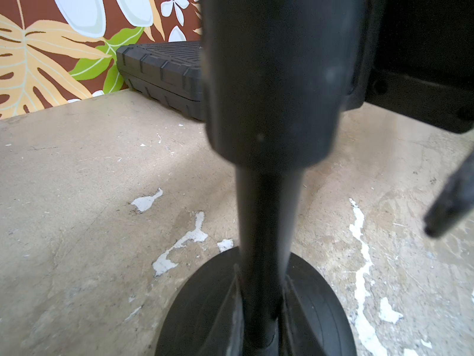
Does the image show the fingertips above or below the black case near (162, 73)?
below

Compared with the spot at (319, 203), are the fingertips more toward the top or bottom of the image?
bottom

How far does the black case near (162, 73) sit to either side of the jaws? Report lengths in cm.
16.6 centimetres to the left

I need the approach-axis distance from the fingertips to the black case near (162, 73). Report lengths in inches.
11.9 inches

